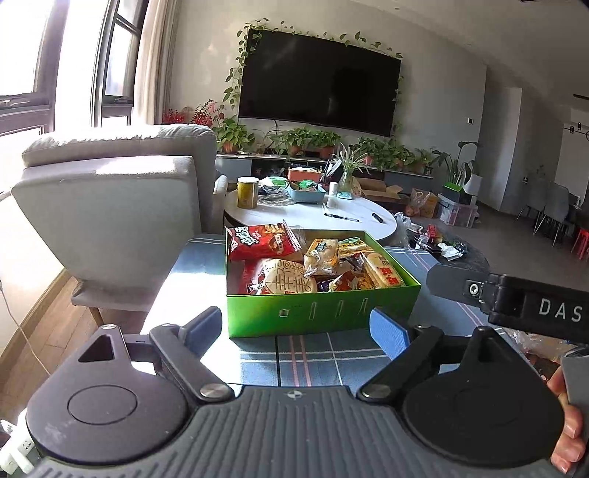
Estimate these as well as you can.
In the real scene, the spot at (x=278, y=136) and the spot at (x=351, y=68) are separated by 3.4 ft, point to point.
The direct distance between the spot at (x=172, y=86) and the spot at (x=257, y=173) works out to 4.1 ft.
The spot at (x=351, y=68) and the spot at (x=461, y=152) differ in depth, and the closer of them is the spot at (x=351, y=68).
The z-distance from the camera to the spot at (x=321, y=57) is 7.2 ft.
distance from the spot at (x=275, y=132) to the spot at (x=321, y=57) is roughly 3.0 ft
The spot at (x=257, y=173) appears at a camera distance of 8.1 ft.
